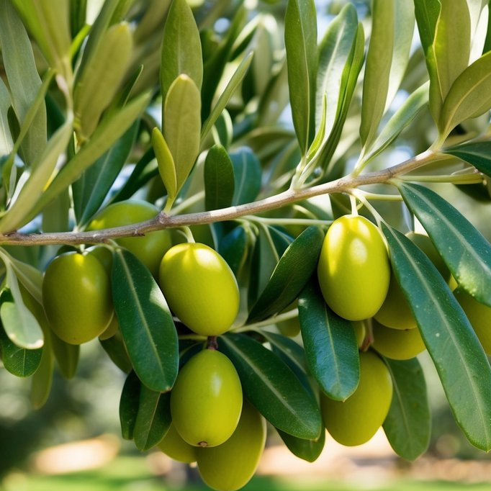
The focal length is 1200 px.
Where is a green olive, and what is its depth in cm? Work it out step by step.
Position in the image: (353, 268)
Endpoints: (352, 216), (356, 320)
Span in pixels = √((356 - 352)² + (320 - 216)²) = 104 px
True span ≈ 2.5 cm
Depth = focal length × true span / span in pixels = 1200 × 2.5 / 104 = 28.8 cm
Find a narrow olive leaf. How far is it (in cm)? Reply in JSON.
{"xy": [448, 343], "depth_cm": 27.6}
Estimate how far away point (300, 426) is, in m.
0.294
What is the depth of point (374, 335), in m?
0.325
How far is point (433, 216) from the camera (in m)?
0.291
